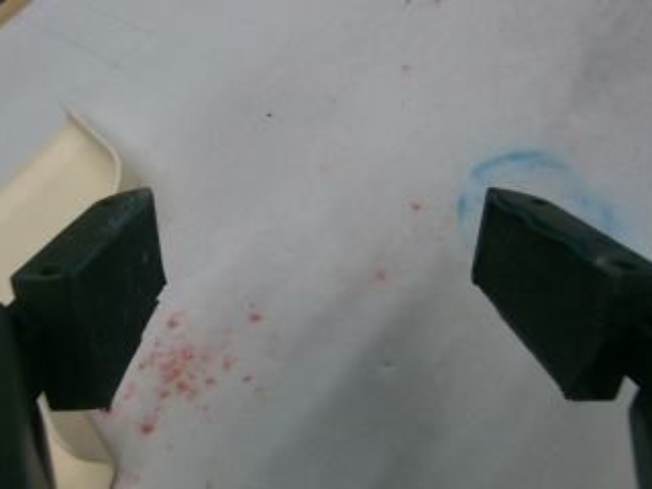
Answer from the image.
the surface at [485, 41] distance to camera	192 millimeters
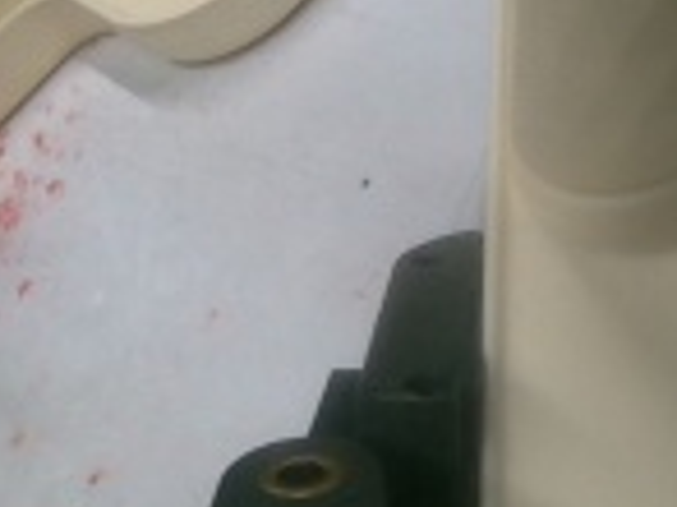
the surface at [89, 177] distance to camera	283 millimeters
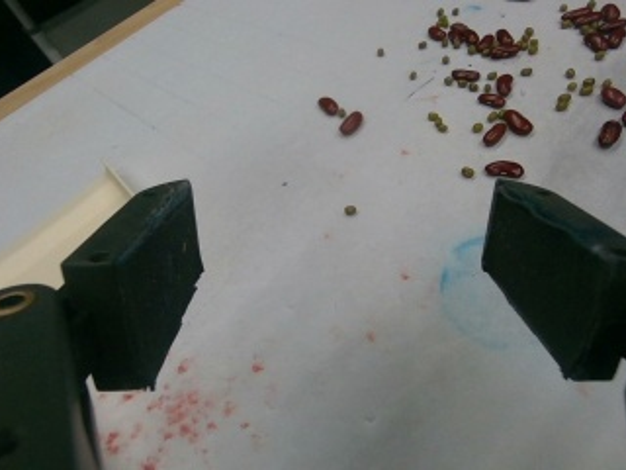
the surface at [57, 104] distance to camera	345 millimeters
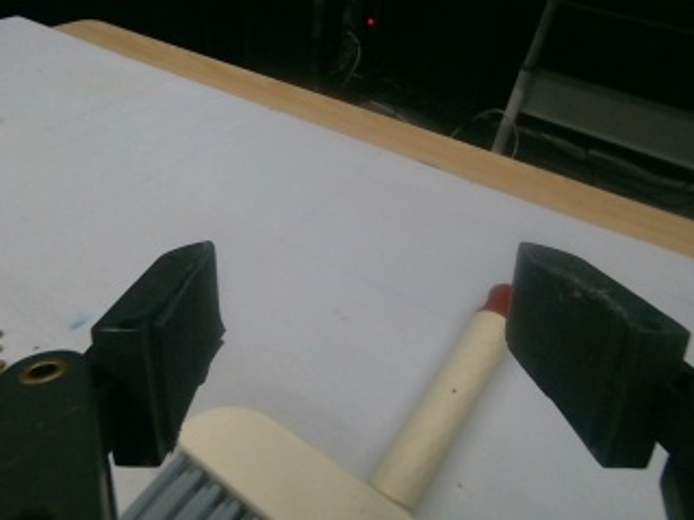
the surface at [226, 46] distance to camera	1433 millimeters
